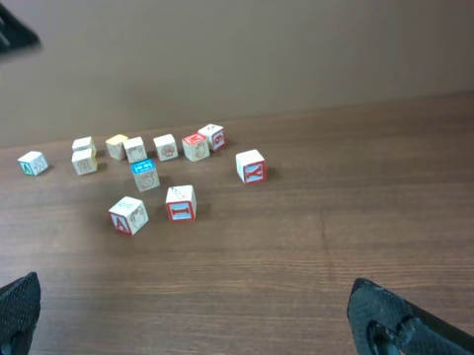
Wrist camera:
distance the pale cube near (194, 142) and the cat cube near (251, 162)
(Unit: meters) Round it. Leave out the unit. 0.11
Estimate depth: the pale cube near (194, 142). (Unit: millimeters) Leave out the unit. 477
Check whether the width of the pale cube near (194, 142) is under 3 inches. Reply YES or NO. YES
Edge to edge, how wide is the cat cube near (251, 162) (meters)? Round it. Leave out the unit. 0.04
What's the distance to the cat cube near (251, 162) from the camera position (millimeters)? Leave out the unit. 400
